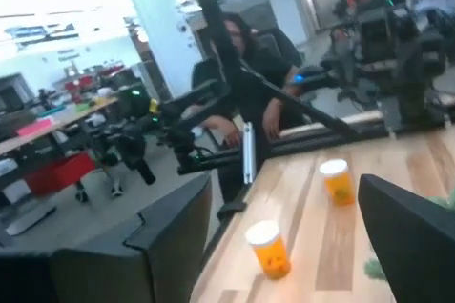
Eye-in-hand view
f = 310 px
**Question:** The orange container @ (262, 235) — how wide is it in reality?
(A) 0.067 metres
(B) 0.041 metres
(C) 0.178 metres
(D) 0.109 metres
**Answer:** B

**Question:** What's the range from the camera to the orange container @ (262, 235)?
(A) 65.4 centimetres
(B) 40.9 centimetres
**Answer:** B

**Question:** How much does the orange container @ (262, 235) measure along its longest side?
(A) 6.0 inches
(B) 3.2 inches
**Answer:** B

